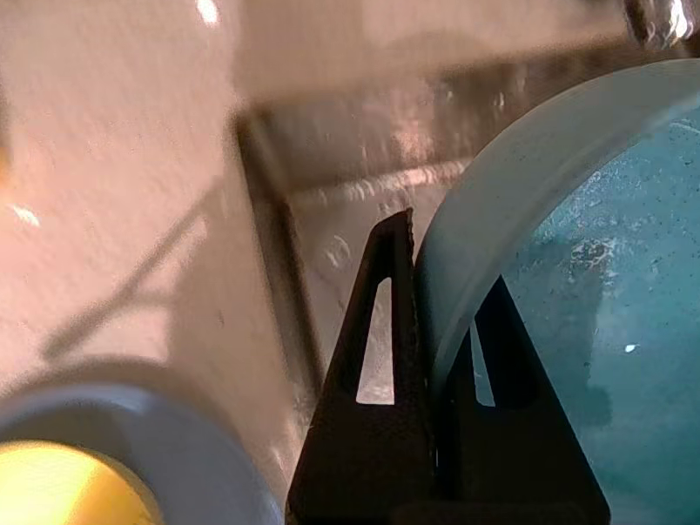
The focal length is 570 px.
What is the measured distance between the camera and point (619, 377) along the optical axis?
142 mm

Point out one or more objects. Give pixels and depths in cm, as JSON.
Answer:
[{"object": "bowl", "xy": [676, 303], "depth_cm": 13.9}]

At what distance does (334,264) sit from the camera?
1.133 feet

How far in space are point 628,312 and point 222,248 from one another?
0.786 ft

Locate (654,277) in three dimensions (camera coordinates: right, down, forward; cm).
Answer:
(7.6, 0.4, 13.8)

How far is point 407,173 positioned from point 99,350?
20.9cm

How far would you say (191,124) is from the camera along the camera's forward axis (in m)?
0.338

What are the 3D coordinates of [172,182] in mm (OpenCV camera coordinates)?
(-103, -47, 332)

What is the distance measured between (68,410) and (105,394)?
21 mm

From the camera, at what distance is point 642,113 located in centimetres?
7.3

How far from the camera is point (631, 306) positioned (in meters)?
0.141

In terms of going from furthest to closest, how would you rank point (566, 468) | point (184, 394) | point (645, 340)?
point (184, 394) → point (645, 340) → point (566, 468)

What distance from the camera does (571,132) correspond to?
0.083m

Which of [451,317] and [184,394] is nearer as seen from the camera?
[451,317]

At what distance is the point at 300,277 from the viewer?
0.342m

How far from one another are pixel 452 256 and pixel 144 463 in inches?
10.40

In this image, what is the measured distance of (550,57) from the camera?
1.228 ft

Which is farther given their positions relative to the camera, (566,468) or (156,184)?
(156,184)
